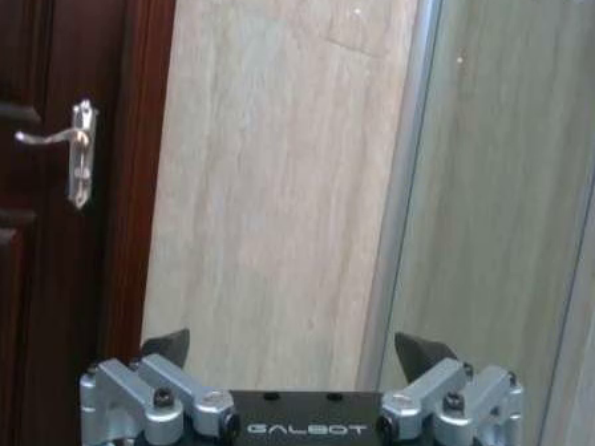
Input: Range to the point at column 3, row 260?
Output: roughly 71.5 cm
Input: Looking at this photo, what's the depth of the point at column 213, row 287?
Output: roughly 79.7 cm
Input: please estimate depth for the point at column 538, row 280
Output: roughly 67.3 cm
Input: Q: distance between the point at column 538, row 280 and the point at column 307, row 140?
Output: roughly 42.0 cm
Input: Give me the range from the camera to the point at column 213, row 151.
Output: roughly 75.9 cm
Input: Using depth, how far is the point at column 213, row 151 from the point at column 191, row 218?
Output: roughly 9.5 cm
